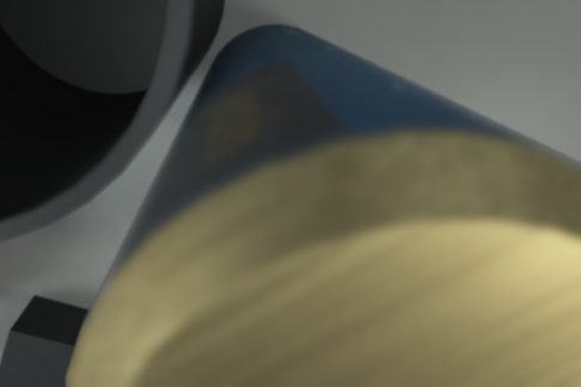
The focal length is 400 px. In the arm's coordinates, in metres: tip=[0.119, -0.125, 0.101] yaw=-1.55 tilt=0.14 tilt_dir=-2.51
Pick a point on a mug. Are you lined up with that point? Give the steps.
Mug: at (76, 57)
Spot straight below the gripper: (258, 294)
Offset right in the picture: about -0.063 m
Offset up in the picture: about 0.086 m
Picture right, in the arm's axes = (cos(yaw), sin(yaw)) = (cos(-1.55), sin(-1.55)) = (0.021, -1.000)
Picture up, in the arm's axes = (-sin(yaw), cos(yaw)) = (1.000, 0.021)
Move = offset right * picture right + offset up * picture up = -0.063 * (0.021, -1.000) + 0.086 * (1.000, 0.021) = (0.085, 0.065) m
Target = tip + move = (0.119, -0.125) + (0.085, 0.065) = (0.204, -0.060) m
Distance to move = sqrt(0.085^2 + 0.065^2) = 0.107 m
Lined up (within 0.02 m)? 0.107 >= 0.02, so no
